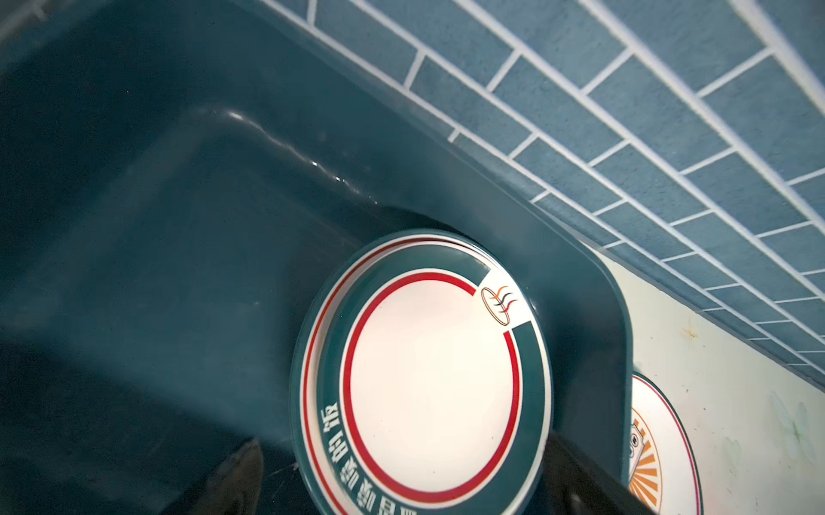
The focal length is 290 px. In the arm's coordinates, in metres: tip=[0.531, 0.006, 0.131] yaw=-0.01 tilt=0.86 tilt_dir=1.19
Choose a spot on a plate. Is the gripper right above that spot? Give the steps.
Plate: at (422, 390)
Going straight down, the gripper lands at: (343, 422)
Gap right in the image: about 0.053 m
Gap up in the image: about 0.015 m
Image right, in the arm's axes = (cos(yaw), sin(yaw)) = (cos(-0.01), sin(-0.01)) = (1.000, -0.010)
Image up, in the arm's axes = (-sin(yaw), cos(yaw)) = (0.010, 1.000)
Move = gap right * image right + gap up * image up = 0.053 * (1.000, -0.010) + 0.015 * (0.010, 1.000) = (0.053, 0.014) m
Target = tip + move = (0.531, 0.006) + (0.053, 0.014) = (0.584, 0.020) m
Length of the move = sqrt(0.053^2 + 0.014^2) = 0.055 m
Lined up (within 0.02 m)? 0.055 >= 0.02, so no
